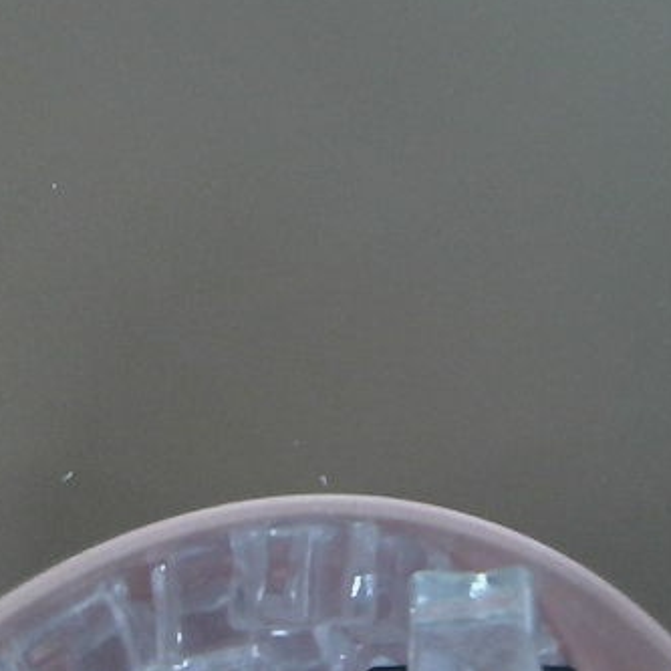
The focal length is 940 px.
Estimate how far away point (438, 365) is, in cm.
27.2
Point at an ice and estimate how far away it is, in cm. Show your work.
Pixel: (474, 641)
Opposite edges: (410, 631), (537, 631)
Span in the image = 537 − 410 = 127 px
Physical span ≈ 2.0 cm
Distance from the camera = focal length × physical span / span in the image = 940 × 2.0 / 127 = 14.8 cm
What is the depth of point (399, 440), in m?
0.266
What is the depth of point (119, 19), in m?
0.275
